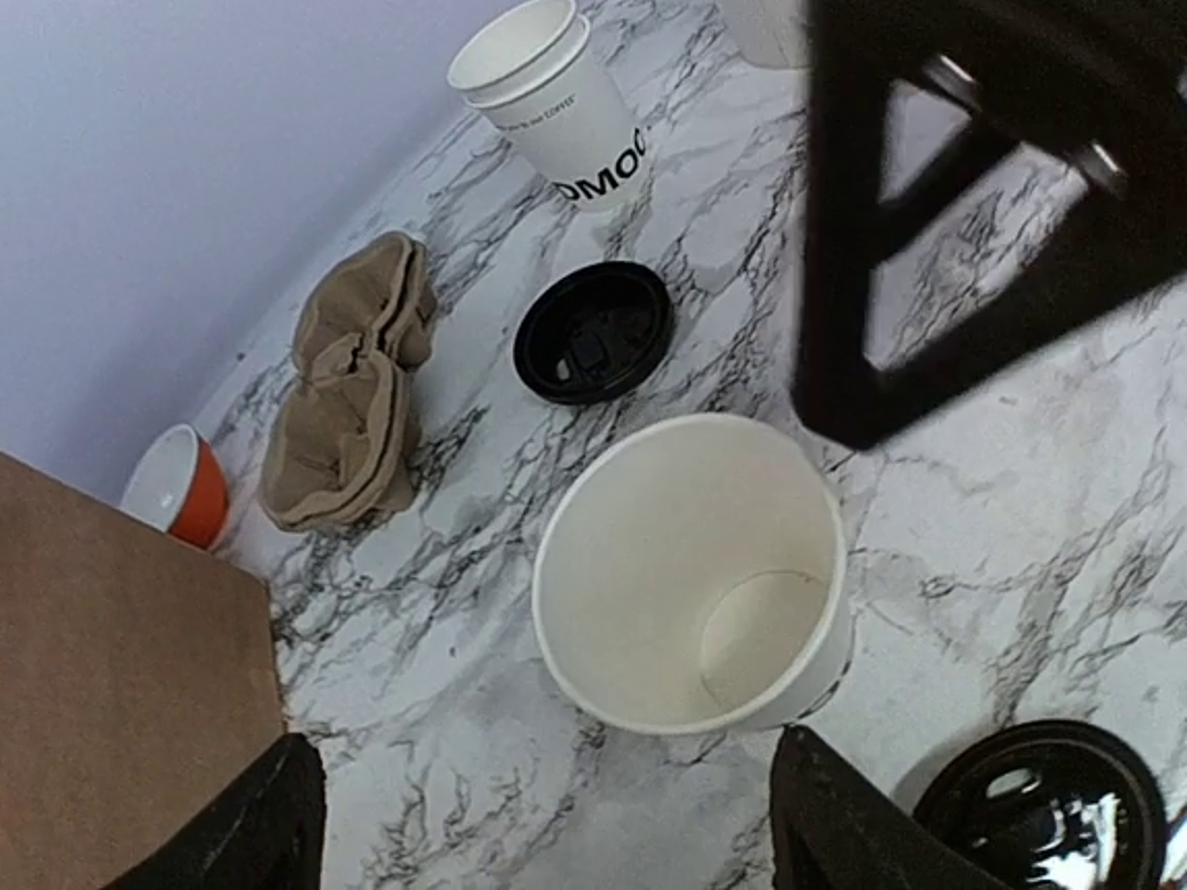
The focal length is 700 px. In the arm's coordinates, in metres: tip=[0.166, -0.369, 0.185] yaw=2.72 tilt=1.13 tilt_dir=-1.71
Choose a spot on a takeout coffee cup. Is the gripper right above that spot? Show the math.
Takeout coffee cup: pixel (693, 611)
Going straight down, the gripper lands at: (794, 793)
Gap right in the image ≈ -0.027 m
Gap up in the image ≈ 0.075 m
Image right, in the arm's axes = (cos(yaw), sin(yaw)) = (cos(2.72), sin(2.72)) = (-0.912, 0.409)
Image up, in the arm's axes = (-sin(yaw), cos(yaw)) = (-0.409, -0.912)
Move = gap right × image right + gap up × image up = -0.027 × (-0.912, 0.409) + 0.075 × (-0.409, -0.912) = (-0.006, -0.079) m
Goal = tip + move = (0.166, -0.369) + (-0.006, -0.079) = (0.160, -0.448) m
Distance to move = √((-0.006)² + (-0.079)²) = 0.079 m
Lined up (within 0.02 m)? 0.079 ≥ 0.02, so no
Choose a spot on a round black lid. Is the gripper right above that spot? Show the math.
Round black lid: pixel (1051, 806)
Going straight down, the gripper lands at: (794, 793)
Gap right in the image ≈ 0.090 m
Gap up in the image ≈ -0.027 m
Image right, in the arm's axes = (cos(yaw), sin(yaw)) = (cos(2.72), sin(2.72)) = (-0.912, 0.409)
Image up, in the arm's axes = (-sin(yaw), cos(yaw)) = (-0.409, -0.912)
Move = gap right × image right + gap up × image up = 0.090 × (-0.912, 0.409) + (-0.027) × (-0.409, -0.912) = (-0.071, 0.061) m
Goal = tip + move = (0.166, -0.369) + (-0.071, 0.061) = (0.095, -0.308) m
Distance to move = √((-0.071)² + 0.061²) = 0.094 m
Lined up (within 0.02 m)? 0.094 ≥ 0.02, so no
